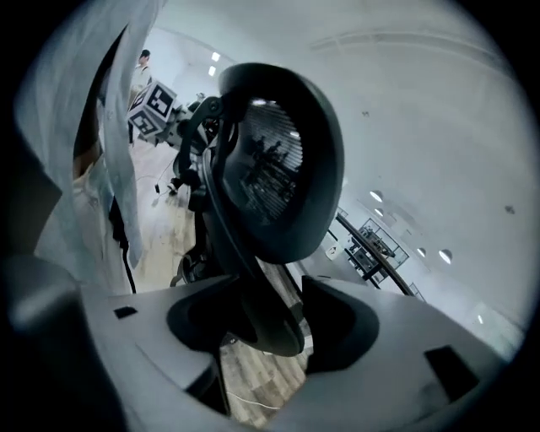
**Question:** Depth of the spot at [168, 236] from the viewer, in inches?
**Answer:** 39.9 inches

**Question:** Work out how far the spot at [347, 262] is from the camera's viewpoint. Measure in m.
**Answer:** 1.032 metres

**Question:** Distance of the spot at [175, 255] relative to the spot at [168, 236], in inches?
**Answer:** 8.5 inches

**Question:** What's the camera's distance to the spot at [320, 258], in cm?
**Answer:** 80.3 centimetres

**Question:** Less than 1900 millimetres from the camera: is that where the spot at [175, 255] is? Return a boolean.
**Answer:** true

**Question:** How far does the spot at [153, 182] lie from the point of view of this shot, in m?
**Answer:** 1.389 metres

